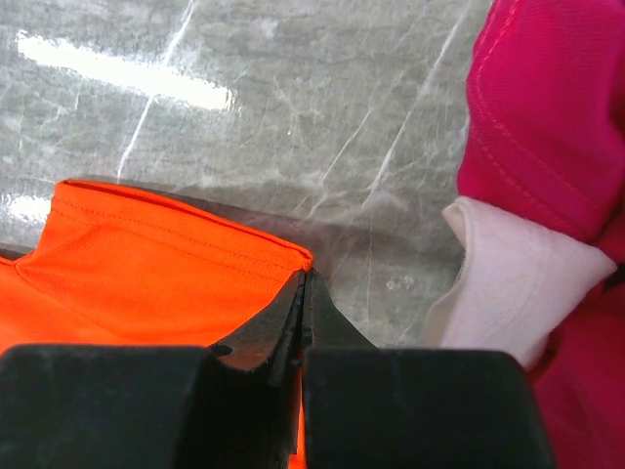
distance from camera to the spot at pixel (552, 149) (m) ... 0.081
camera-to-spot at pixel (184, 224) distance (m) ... 0.188
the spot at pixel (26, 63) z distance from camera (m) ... 0.182
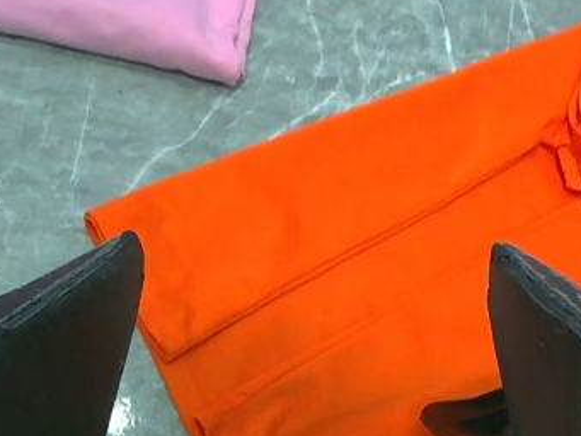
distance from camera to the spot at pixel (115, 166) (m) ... 0.444
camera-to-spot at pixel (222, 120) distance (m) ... 0.481
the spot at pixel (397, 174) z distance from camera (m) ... 0.495
